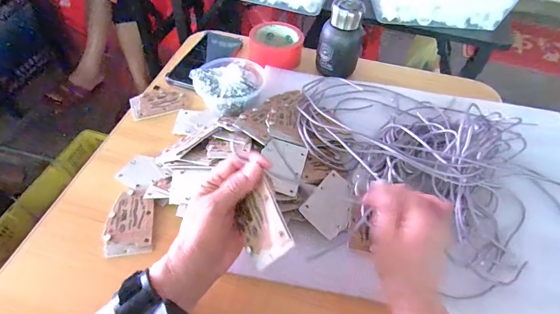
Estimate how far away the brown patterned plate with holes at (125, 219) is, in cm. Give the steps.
Edges: (129, 189), (129, 255)
Physical size ≈ 7.8 cm
Size in pixels = 255 − 189 = 66 px
Focal length ≈ 340 px
Distance = focal length × physical size / size in pixels = 340 × 7.8 / 66 = 40.2 cm
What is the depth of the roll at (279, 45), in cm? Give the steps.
Edges: (248, 45), (303, 45)
Physical size ≈ 10.3 cm
Size in pixels = 303 − 248 = 55 px
Distance = focal length × physical size / size in pixels = 340 × 10.3 / 55 = 63.7 cm
